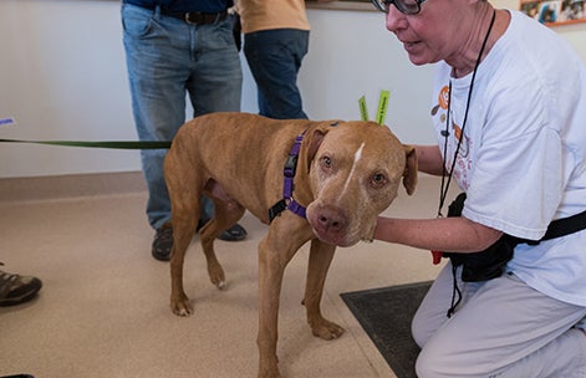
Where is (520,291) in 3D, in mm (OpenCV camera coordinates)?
(684, 304, 1244)

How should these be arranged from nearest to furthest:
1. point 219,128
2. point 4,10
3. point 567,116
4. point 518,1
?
1. point 567,116
2. point 219,128
3. point 4,10
4. point 518,1

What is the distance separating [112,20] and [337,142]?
2.26 metres

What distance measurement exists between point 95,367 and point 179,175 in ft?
2.26

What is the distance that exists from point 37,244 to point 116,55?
4.18 ft

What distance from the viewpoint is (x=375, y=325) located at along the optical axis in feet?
5.21

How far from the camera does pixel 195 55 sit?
2061 mm

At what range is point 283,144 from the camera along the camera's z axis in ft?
4.26

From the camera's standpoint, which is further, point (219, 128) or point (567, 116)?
point (219, 128)

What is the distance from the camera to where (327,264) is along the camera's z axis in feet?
4.75

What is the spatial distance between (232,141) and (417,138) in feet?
7.60

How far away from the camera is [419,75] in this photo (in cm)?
322

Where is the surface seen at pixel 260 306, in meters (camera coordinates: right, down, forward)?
(-0.09, 0.34, 1.24)

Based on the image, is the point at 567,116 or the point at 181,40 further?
the point at 181,40

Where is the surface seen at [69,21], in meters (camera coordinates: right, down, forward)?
(-1.41, -1.06, 2.55)

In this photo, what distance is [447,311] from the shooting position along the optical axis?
4.70ft

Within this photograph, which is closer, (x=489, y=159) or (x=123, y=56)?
(x=489, y=159)

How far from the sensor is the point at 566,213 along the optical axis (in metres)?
1.15

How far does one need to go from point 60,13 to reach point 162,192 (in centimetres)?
139

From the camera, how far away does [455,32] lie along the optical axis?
1031 millimetres

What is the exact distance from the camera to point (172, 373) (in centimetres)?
134

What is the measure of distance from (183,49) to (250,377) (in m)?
1.51

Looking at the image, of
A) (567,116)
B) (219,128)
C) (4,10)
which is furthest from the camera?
(4,10)
